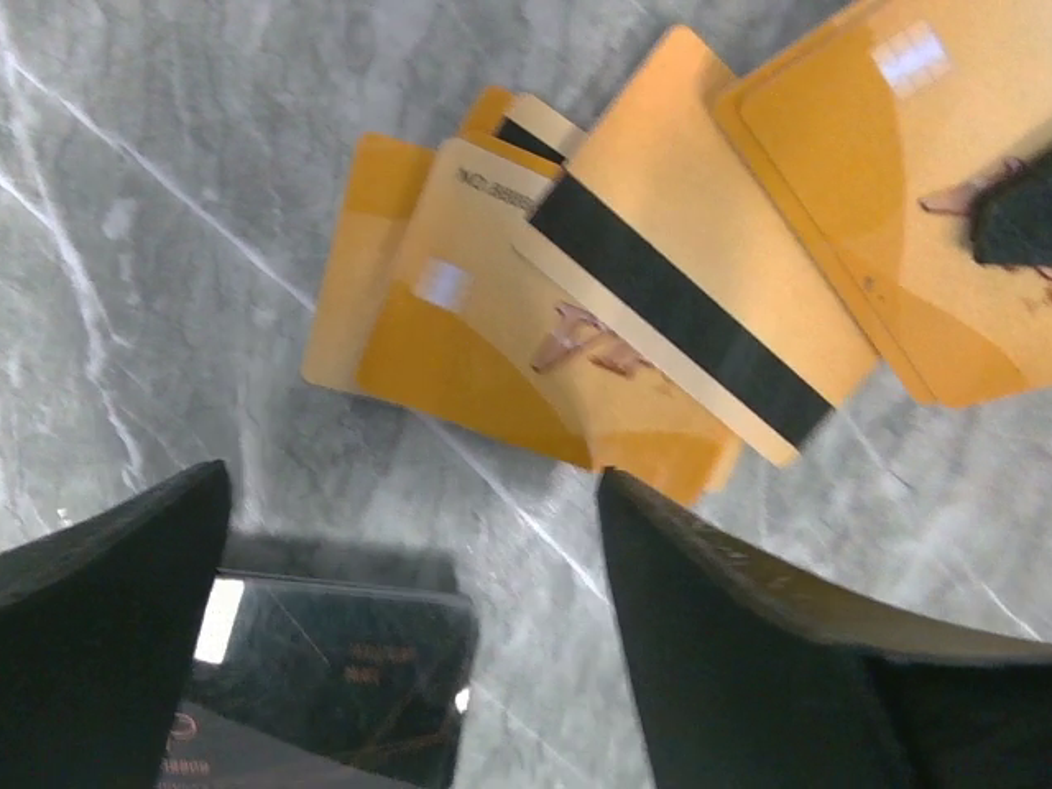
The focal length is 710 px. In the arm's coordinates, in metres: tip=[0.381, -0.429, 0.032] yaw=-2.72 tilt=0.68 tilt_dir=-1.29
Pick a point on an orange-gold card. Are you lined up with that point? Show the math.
Orange-gold card: pixel (658, 237)
Spot straight below the gripper: (407, 461)
Gap right in the picture ≈ 0.050 m
Gap up in the picture ≈ 0.051 m
Picture right, in the arm's axes = (cos(yaw), sin(yaw)) = (cos(-2.72), sin(-2.72)) = (-0.912, -0.409)
Picture up, in the arm's axes = (-sin(yaw), cos(yaw)) = (0.409, -0.912)
Move = gap right * picture right + gap up * picture up = 0.050 * (-0.912, -0.409) + 0.051 * (0.409, -0.912) = (-0.025, -0.067) m
Target = tip + move = (0.381, -0.429) + (-0.025, -0.067) = (0.356, -0.496) m
Length of the move = sqrt((-0.025)^2 + (-0.067)^2) = 0.072 m
Lined up (within 0.02 m)? 0.072 >= 0.02, so no
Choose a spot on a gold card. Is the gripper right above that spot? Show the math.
Gold card: pixel (492, 354)
Spot straight below the gripper: (407, 461)
Gap right in the picture ≈ 0.017 m
Gap up in the picture ≈ 0.026 m
Picture right, in the arm's axes = (cos(yaw), sin(yaw)) = (cos(-2.72), sin(-2.72)) = (-0.912, -0.409)
Picture up, in the arm's axes = (-sin(yaw), cos(yaw)) = (0.409, -0.912)
Move = gap right * picture right + gap up * picture up = 0.017 * (-0.912, -0.409) + 0.026 * (0.409, -0.912) = (-0.005, -0.031) m
Target = tip + move = (0.381, -0.429) + (-0.005, -0.031) = (0.376, -0.460) m
Length of the move = sqrt((-0.005)^2 + (-0.031)^2) = 0.031 m
Lined up (within 0.02 m)? 0.031 >= 0.02, so no
